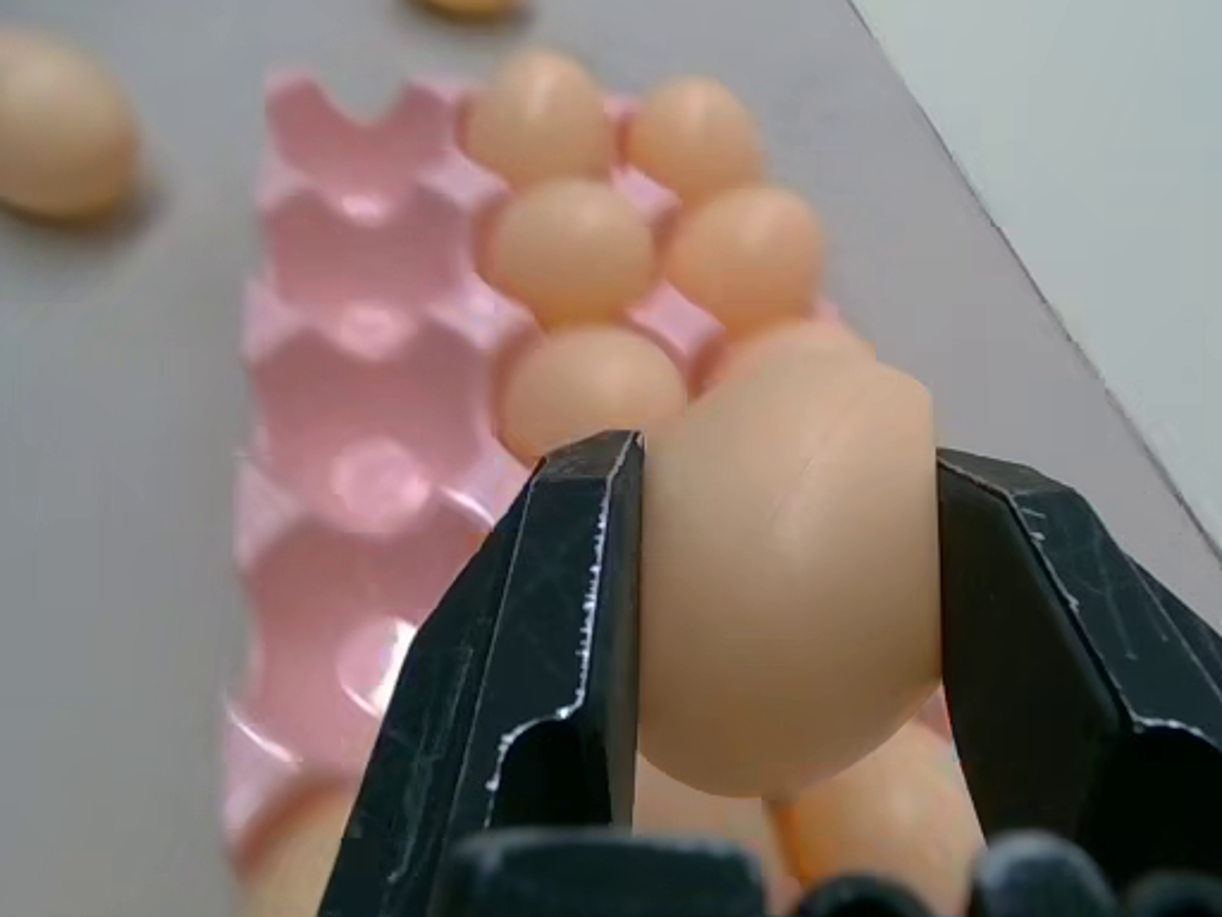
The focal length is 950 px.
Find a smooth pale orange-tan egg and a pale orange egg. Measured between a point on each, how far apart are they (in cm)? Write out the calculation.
Smooth pale orange-tan egg: pixel (788, 602), depth ~ 8.4 cm
Pale orange egg: pixel (571, 244), depth ~ 22.7 cm
Gap across the image ~ 7.1 cm
Depth gap = 22.7 - 8.4 = 14.3 cm
Distance = sqrt(gap across the image**2 + depth gap**2) = sqrt(7.1**2 + 14.3**2) = 16.0 cm
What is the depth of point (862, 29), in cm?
40.9
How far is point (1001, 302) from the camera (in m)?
0.317
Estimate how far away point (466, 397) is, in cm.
20.8
